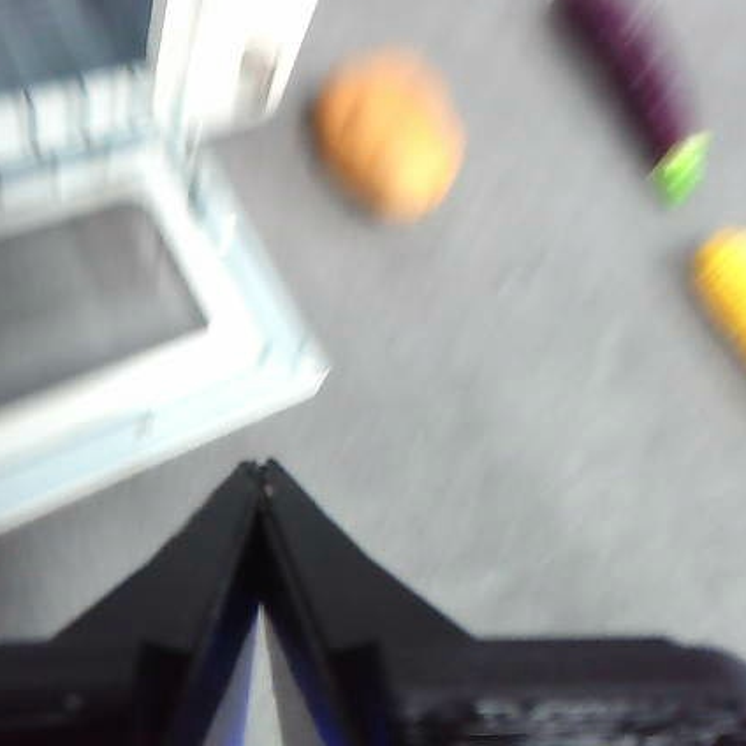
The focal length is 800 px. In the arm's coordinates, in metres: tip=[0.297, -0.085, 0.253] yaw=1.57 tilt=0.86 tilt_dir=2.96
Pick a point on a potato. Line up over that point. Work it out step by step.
Potato: pixel (389, 136)
Going straight down, the gripper lands at: (144, 661)
Offset right in the image ≈ 0.109 m
Offset up in the image ≈ 0.251 m
Image right, in the arm's axes = (cos(yaw), sin(yaw)) = (cos(1.57), sin(1.57)) = (0.001, 1.000)
Image up, in the arm's axes = (-sin(yaw), cos(yaw)) = (-1.000, 0.001)
Move = offset right × image right + offset up × image up = 0.109 × (0.001, 1.000) + 0.251 × (-1.000, 0.001) = (-0.251, 0.109) m
New position = tip + move = (0.297, -0.085) + (-0.251, 0.109) = (0.046, 0.024) m
Length of the move = √((-0.251)² + 0.109²) = 0.274 m
Lined up before moving (within 0.02 m)? 0.274 ≥ 0.02, so no
